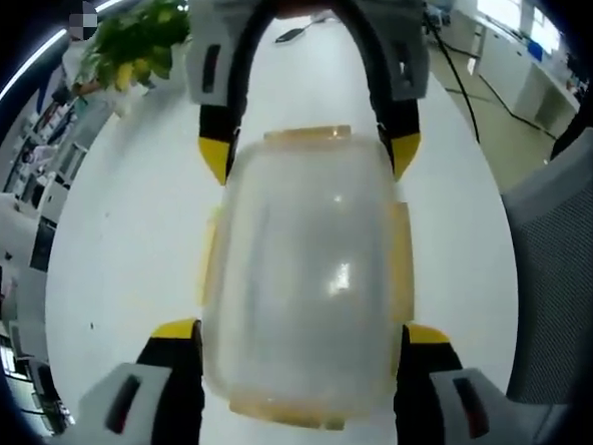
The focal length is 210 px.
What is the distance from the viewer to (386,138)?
0.357 feet

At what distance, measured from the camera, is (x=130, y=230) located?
9.69 inches

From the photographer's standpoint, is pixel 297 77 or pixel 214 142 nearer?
pixel 214 142

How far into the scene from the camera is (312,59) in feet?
1.046

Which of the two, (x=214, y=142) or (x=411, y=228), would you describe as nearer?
(x=214, y=142)

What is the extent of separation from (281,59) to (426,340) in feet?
1.577

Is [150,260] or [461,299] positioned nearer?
[461,299]

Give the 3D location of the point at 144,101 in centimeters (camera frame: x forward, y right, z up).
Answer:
(47.2, -49.7, 39.4)

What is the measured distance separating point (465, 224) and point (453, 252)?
34 mm

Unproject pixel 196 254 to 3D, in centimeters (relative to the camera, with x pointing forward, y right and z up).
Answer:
(20.3, -10.5, -3.3)

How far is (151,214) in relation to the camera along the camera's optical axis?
244mm

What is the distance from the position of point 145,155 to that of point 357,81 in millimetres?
390

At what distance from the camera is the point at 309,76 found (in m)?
0.290

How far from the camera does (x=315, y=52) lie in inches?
13.09

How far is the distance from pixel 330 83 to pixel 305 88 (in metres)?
0.040

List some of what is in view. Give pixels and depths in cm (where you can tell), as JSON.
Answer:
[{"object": "white table", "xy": [125, 249], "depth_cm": 23.6}, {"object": "clear container", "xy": [304, 279]}]

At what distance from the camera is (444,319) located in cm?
13.2

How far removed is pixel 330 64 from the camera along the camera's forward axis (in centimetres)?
29.9
